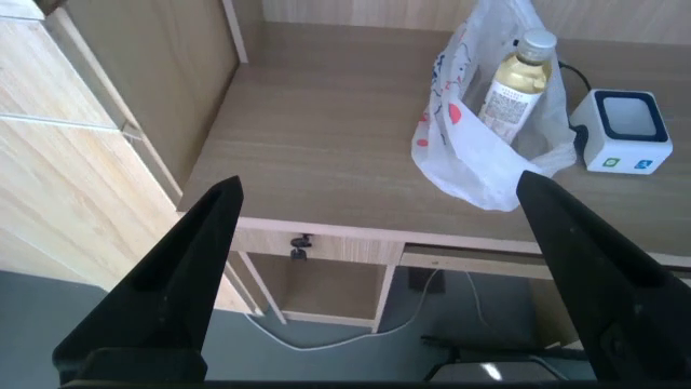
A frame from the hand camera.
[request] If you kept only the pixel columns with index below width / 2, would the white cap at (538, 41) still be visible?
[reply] No
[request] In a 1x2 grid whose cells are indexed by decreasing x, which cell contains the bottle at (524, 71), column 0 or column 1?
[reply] Column 0
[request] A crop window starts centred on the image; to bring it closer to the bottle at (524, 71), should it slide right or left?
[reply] Right
